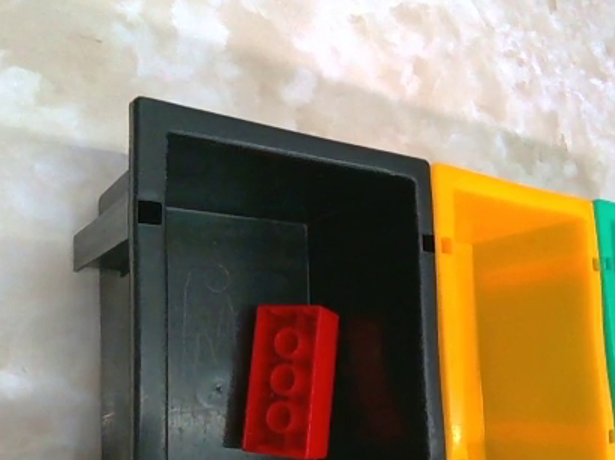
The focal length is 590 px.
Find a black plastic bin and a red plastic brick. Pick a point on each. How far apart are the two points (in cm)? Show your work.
Black plastic bin: pixel (233, 216), depth ≈ 27.0 cm
Red plastic brick: pixel (297, 336), depth ≈ 25.2 cm
Gap across the image ≈ 6.2 cm
Depth gap = 27.0 - 25.2 = 1.8 cm
Total distance = √(gap across the image² + depth gap²) = √(6.2² + 1.8²) = 6.5 cm
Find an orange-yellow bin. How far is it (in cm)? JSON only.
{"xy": [530, 433], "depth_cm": 32.8}
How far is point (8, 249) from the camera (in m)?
0.218
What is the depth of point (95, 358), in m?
0.232
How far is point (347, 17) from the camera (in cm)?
32.5
